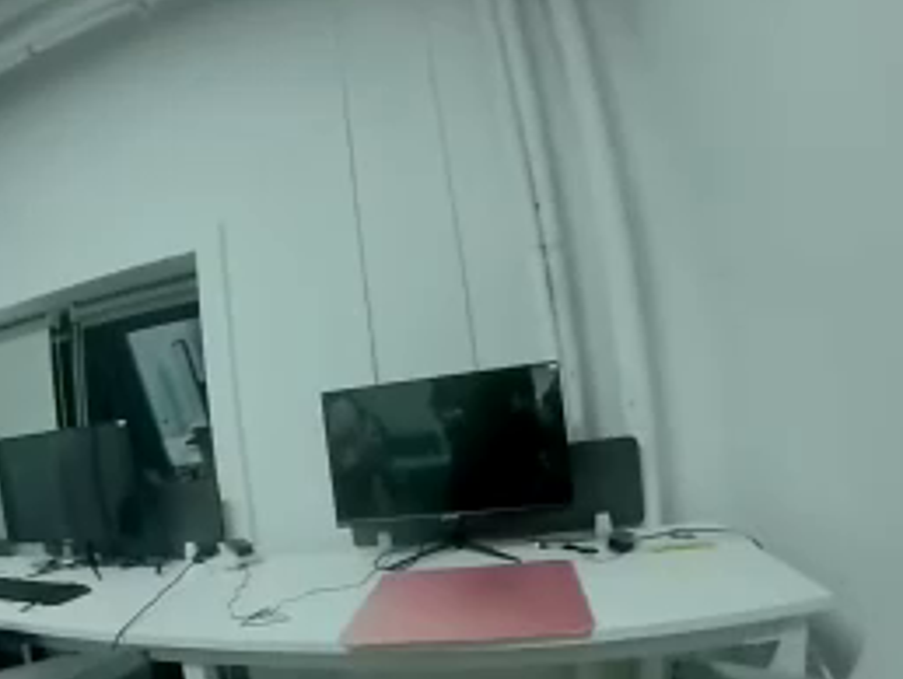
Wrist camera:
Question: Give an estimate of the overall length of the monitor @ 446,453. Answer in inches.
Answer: approx. 24.0 inches

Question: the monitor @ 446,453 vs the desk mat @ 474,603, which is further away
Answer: the monitor

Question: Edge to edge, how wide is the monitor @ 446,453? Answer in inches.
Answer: approx. 14.1 inches

